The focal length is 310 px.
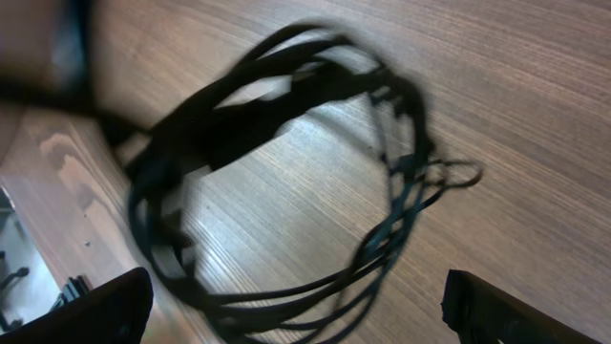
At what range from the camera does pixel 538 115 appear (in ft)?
0.886

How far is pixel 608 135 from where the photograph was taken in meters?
0.248

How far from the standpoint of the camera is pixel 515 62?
28.3cm

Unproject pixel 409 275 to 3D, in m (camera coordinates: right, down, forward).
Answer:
(0.104, 0.102, 0.301)

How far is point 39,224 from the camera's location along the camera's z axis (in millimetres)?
595

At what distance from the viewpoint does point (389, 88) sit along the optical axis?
33.1 centimetres

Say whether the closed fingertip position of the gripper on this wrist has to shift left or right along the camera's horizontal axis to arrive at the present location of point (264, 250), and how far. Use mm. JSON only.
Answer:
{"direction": "left", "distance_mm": 45}

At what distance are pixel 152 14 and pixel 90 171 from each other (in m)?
0.293

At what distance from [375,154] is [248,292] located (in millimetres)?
224

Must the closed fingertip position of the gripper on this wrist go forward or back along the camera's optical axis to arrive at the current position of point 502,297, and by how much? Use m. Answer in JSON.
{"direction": "back", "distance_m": 0.022}

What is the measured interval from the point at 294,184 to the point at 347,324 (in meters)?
0.160

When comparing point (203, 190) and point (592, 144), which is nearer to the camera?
point (592, 144)

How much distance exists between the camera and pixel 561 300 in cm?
24.9

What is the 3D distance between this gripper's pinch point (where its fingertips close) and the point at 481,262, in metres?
0.247

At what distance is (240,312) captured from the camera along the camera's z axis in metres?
0.377

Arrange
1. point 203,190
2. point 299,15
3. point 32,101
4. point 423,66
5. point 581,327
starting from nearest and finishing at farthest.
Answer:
point 581,327 → point 423,66 → point 299,15 → point 203,190 → point 32,101

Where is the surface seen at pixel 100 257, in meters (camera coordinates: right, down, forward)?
(-0.331, 0.141, 0.504)

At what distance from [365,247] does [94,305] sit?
282 millimetres

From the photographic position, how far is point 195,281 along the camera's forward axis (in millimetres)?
412

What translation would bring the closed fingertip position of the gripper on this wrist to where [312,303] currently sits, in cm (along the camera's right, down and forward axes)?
(1.2, 11.0, 24.4)

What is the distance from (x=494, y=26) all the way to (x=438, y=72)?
0.063m

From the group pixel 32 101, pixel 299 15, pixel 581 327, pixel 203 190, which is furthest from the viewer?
pixel 32 101

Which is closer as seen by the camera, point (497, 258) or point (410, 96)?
point (497, 258)

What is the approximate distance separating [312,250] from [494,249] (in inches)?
6.93

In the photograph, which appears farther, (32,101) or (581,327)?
(32,101)

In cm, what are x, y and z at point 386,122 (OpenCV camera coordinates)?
(8.9, -5.1, 32.8)

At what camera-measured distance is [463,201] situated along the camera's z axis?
11.34 inches
